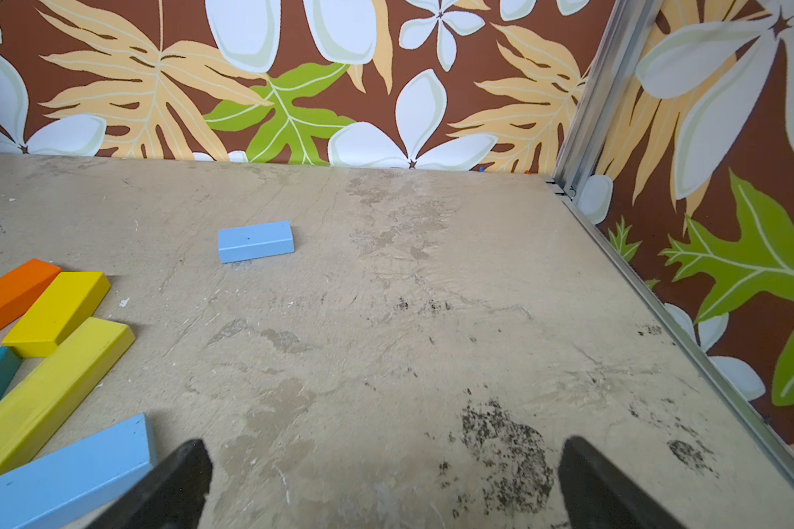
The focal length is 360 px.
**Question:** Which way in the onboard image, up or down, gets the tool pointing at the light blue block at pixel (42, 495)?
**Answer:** down

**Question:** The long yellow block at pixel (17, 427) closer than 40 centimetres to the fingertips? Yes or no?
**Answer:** yes

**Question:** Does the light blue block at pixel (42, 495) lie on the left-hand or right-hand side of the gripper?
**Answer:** left

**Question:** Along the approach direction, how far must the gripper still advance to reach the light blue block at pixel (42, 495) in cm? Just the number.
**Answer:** 3.5

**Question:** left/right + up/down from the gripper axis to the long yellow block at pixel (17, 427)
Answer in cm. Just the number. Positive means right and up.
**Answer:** (-18.6, -6.7)

